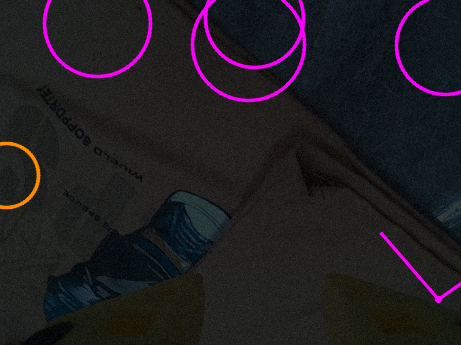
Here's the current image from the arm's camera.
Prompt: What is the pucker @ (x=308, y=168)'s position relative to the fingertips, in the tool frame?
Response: Right: 21 mm, up: 9 mm and forward: 64 mm

